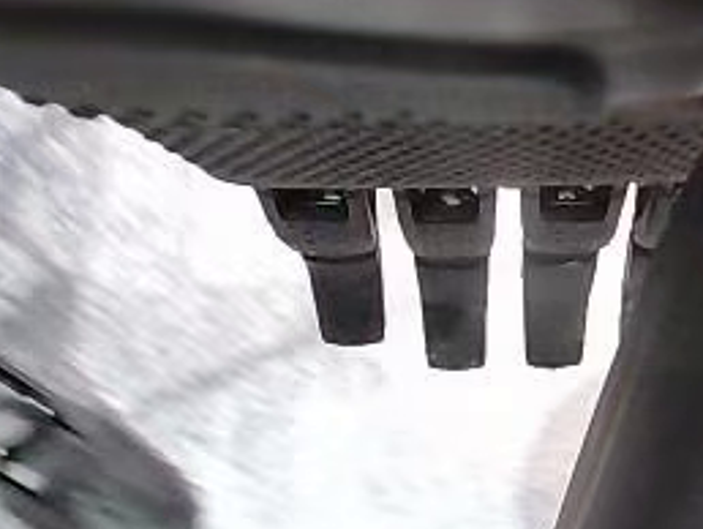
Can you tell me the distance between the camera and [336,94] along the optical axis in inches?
2.63

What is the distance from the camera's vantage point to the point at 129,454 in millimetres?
507

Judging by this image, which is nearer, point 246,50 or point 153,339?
point 246,50

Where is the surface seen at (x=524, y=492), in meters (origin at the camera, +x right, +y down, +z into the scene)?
(0.121, 0.161, 0.565)

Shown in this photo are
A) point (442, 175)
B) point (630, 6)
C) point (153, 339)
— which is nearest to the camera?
point (630, 6)

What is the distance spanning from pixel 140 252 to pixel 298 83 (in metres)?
0.488

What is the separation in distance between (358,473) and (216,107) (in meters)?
0.489

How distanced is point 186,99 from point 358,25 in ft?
0.061

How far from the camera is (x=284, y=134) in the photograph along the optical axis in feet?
0.296

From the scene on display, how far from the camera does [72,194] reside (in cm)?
53.5

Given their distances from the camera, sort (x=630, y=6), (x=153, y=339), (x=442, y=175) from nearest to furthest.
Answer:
(x=630, y=6) < (x=442, y=175) < (x=153, y=339)

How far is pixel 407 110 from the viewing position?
69 mm

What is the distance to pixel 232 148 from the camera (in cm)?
9.5

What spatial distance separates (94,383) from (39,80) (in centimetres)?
47.1

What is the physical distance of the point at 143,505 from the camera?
0.493 m

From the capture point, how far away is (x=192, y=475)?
1.699 feet

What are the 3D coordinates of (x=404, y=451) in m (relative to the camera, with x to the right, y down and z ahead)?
(0.034, 0.125, 0.549)

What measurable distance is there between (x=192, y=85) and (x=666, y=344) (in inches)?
1.57

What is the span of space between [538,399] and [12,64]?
54.7cm

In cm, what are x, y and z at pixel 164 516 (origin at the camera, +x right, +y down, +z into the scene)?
(-11.1, 15.1, 50.2)

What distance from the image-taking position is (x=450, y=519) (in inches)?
21.53

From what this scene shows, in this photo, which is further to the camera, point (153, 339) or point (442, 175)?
point (153, 339)
